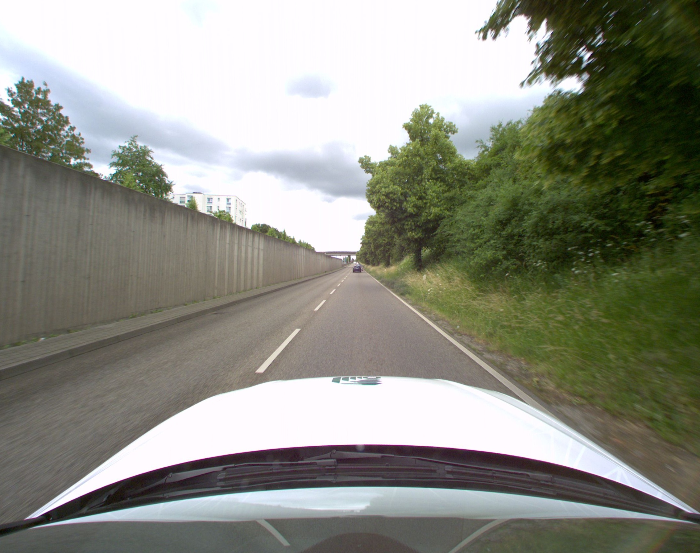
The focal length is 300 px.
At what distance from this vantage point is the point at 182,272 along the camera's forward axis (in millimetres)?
10140

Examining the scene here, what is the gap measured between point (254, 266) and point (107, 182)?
10.4 metres

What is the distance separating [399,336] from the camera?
21.6ft

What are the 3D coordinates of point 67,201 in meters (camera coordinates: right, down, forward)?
(-5.67, -1.49, 5.99)

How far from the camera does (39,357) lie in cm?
478

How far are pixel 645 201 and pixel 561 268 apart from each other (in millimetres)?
2023

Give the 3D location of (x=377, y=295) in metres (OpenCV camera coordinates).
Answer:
(1.37, 0.95, 15.07)

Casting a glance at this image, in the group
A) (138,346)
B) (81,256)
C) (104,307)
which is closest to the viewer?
(138,346)

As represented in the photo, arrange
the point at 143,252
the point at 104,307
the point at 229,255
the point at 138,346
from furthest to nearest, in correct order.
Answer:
1. the point at 229,255
2. the point at 143,252
3. the point at 104,307
4. the point at 138,346

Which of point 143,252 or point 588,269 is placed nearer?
point 588,269

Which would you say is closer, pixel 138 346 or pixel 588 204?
pixel 138 346

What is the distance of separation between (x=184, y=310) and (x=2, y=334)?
4382 mm

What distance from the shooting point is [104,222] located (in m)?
6.92

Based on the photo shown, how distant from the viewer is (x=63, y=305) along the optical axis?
6067 millimetres

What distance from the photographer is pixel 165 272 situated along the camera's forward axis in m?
9.29

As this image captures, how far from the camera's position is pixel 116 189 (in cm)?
722

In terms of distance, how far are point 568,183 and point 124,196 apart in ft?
30.3

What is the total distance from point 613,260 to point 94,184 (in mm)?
11269

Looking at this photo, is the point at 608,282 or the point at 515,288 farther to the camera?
the point at 515,288

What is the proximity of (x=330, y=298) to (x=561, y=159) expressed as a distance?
37.4 feet

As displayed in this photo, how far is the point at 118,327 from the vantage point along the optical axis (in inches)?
274

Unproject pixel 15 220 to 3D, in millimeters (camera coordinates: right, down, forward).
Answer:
(-5746, -955, 5149)

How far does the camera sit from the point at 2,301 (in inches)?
198
